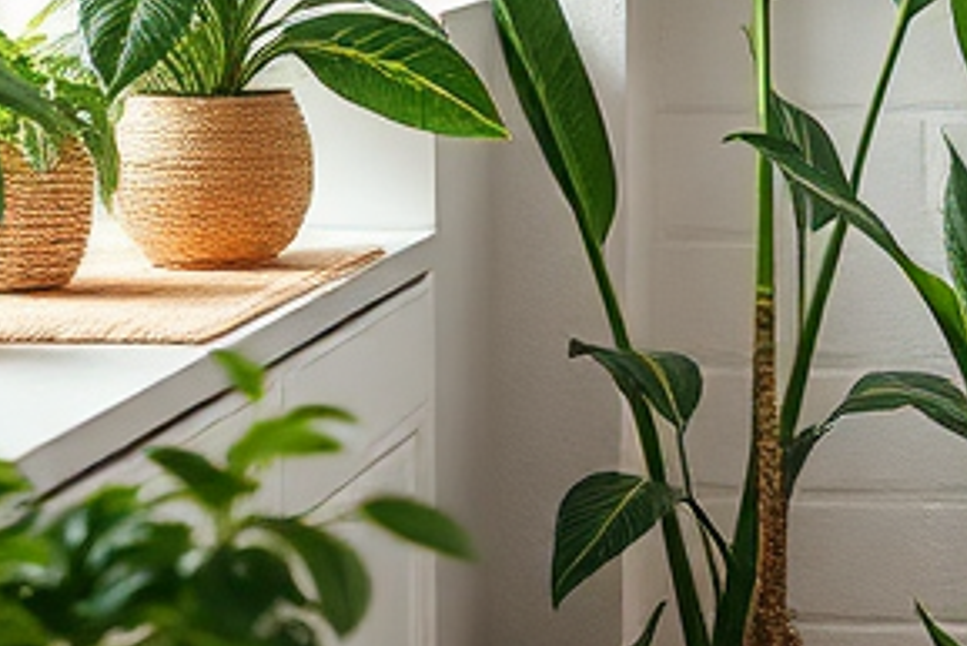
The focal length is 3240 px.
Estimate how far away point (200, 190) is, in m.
2.951
